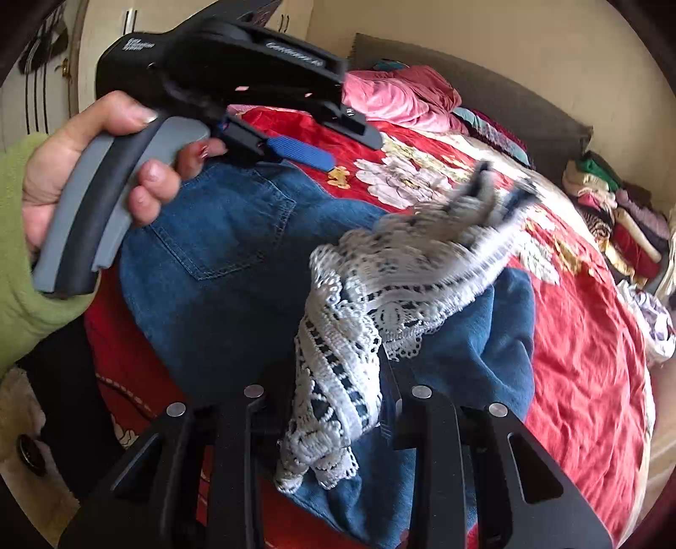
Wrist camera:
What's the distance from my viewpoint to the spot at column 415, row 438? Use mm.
65 millimetres.
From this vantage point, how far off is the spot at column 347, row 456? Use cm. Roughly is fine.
8 centimetres.
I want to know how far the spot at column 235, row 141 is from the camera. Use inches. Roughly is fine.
6 inches.
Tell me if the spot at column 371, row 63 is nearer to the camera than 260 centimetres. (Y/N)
Y.
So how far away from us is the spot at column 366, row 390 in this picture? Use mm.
79 millimetres.
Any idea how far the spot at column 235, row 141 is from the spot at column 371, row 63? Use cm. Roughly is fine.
236 centimetres.
